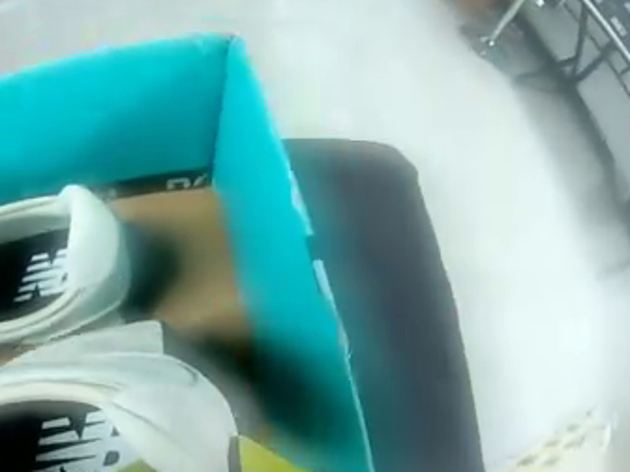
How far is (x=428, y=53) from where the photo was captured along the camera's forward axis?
1.786 meters

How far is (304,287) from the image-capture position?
0.535 ft

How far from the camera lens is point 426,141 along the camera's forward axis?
1.519 meters

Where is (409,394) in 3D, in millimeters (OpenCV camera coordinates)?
(84, 127, 307)

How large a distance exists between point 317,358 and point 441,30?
2.264 meters

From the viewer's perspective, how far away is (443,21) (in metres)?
1.987

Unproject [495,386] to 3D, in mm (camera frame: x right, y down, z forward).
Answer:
(669, 489, 1227)

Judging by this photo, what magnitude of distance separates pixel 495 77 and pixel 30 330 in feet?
7.614

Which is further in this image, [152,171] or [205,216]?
[205,216]

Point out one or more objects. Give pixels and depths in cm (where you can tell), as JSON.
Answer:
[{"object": "shoe", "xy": [128, 388]}, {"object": "teal shoebox", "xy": [8, 122], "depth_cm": 16.5}]

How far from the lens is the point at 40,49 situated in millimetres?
1205

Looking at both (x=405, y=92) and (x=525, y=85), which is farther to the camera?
(x=525, y=85)

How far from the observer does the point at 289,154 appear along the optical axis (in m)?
0.349

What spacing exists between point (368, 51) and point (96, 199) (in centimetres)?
172.3

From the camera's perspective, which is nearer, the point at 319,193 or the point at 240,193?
the point at 240,193

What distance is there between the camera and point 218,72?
0.202 m

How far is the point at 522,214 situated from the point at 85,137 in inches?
67.64

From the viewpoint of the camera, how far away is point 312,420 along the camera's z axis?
7.13 inches
